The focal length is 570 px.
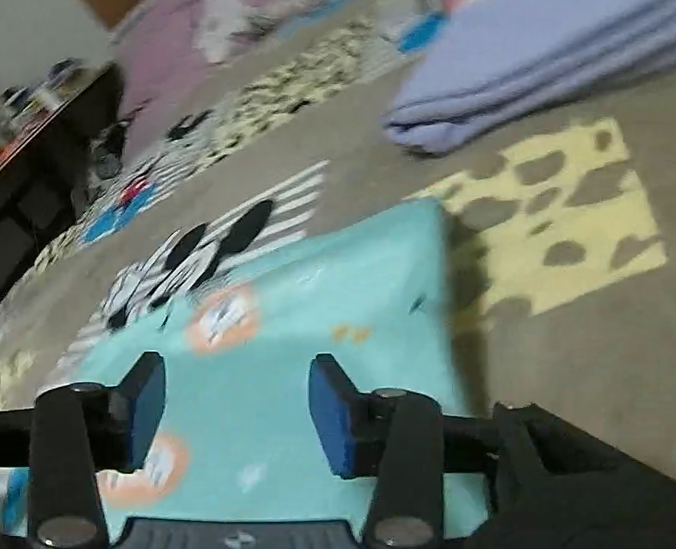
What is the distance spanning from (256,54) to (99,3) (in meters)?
0.962

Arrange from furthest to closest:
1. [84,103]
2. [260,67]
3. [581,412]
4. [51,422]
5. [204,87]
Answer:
[84,103] → [204,87] → [260,67] → [581,412] → [51,422]

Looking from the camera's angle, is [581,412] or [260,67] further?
[260,67]

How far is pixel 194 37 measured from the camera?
1.384 meters

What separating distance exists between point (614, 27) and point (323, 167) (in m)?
0.269

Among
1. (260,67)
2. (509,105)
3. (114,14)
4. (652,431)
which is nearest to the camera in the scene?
(652,431)

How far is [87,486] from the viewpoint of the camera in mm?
64

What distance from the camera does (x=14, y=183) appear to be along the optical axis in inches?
78.53

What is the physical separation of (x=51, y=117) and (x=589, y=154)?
5.657ft

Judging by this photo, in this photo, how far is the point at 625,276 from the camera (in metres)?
0.218

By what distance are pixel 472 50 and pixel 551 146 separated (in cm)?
11.8

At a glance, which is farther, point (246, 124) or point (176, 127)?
point (176, 127)

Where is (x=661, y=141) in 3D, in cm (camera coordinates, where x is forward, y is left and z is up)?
(25.2, -16.7, 6.2)

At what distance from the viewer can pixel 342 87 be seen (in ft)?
2.030

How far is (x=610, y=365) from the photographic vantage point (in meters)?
0.196

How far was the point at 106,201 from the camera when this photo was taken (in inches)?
39.63

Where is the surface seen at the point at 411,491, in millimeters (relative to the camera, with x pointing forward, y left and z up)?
(70, -10, -28)

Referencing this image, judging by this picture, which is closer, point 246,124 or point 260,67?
point 246,124

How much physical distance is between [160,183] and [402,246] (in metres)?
0.634

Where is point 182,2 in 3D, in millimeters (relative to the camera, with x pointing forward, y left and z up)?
(1430, 416, 761)

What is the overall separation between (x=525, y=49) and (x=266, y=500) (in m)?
0.300

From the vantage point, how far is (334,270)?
0.305 m

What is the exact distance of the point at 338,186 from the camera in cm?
43.9
